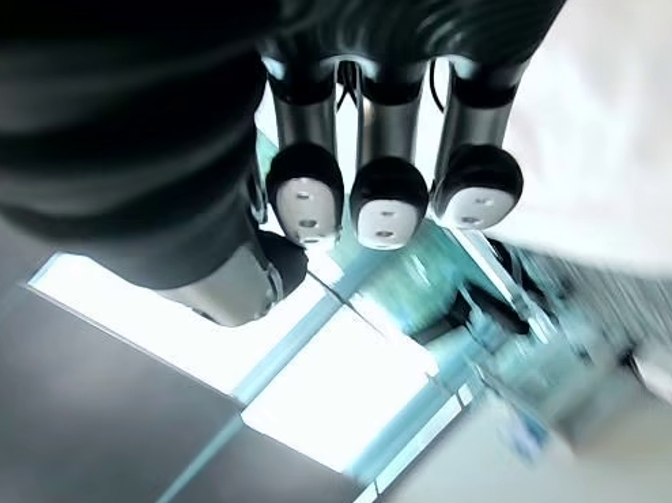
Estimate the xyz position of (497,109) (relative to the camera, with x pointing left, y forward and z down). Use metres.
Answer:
(-0.038, 0.099, -0.033)

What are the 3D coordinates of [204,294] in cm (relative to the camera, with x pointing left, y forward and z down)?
(3.3, 10.4, 1.1)

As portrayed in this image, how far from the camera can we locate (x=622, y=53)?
0.277 m

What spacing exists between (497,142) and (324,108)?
0.147ft

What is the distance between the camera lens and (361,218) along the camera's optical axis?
116 mm

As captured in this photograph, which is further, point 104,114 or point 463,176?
point 463,176

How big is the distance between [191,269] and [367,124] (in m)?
0.058

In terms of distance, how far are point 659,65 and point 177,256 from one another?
31.6 cm

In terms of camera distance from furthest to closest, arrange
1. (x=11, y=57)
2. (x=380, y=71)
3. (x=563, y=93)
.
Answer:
(x=563, y=93) → (x=380, y=71) → (x=11, y=57)

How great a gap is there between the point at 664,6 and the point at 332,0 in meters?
0.273

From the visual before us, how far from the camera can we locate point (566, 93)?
0.332 m

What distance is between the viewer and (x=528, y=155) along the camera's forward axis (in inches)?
15.94

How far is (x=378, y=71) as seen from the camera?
99mm

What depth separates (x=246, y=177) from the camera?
83mm

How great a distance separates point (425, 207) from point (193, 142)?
6.7cm

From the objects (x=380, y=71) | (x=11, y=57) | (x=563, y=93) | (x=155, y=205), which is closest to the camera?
(x=11, y=57)

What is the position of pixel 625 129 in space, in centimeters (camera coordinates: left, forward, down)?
(-21.6, 30.9, -9.1)

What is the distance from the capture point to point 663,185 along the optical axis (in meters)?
0.307

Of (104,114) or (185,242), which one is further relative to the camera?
(185,242)

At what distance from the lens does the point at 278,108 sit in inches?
4.22

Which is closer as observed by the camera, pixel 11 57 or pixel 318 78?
pixel 11 57

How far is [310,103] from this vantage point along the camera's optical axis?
10.3cm
